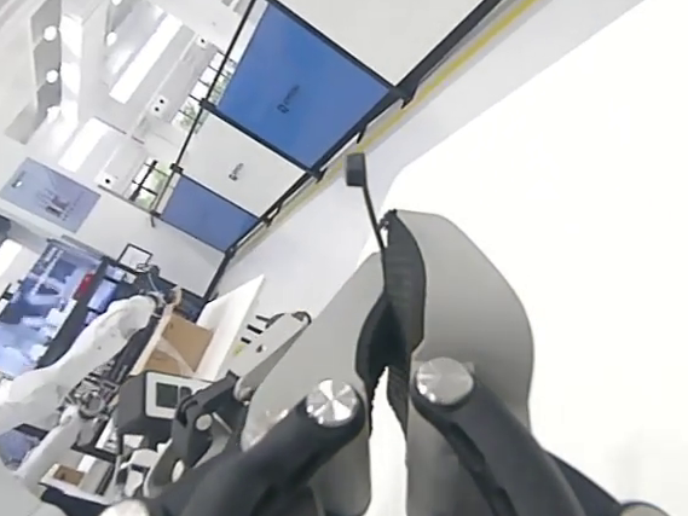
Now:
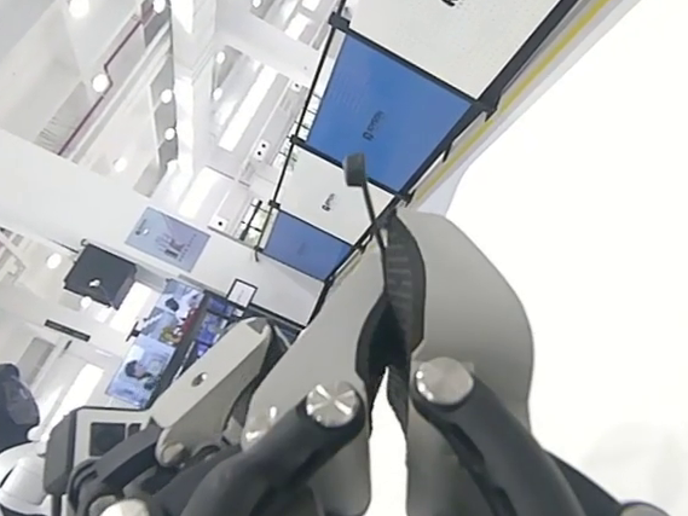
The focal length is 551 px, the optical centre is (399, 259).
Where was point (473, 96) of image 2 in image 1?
[391, 82]
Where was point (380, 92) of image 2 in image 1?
[299, 66]
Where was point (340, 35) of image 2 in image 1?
[262, 2]
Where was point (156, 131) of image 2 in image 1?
[35, 71]
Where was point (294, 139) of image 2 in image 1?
[203, 102]
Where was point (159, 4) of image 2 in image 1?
out of view
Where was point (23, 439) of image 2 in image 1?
out of view
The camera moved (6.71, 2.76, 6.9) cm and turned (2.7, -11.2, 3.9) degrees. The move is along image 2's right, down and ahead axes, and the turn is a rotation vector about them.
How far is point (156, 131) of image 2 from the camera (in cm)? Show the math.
Same point in image 1: (35, 71)
Lens distortion: too large to triangulate
Estimated depth ≈ 630.4 cm
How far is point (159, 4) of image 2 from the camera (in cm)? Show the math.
Same point in image 1: out of view, so can't triangulate
Estimated depth ≈ 591.2 cm
